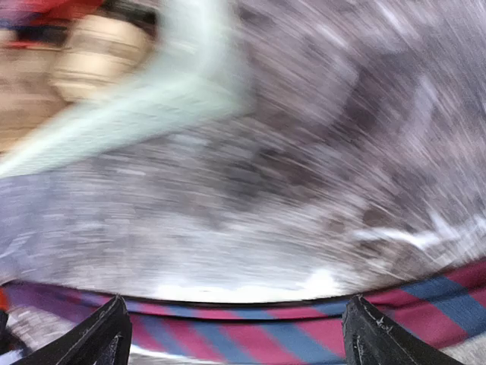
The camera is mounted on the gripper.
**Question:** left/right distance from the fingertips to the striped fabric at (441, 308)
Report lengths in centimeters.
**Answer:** right 12.7 cm

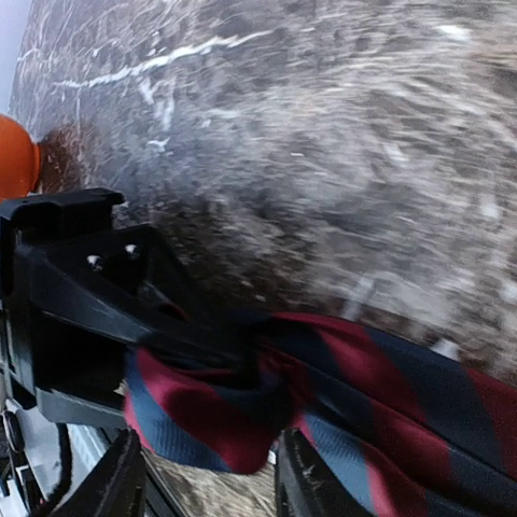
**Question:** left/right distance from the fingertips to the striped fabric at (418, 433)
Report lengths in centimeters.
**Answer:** right 5.9 cm

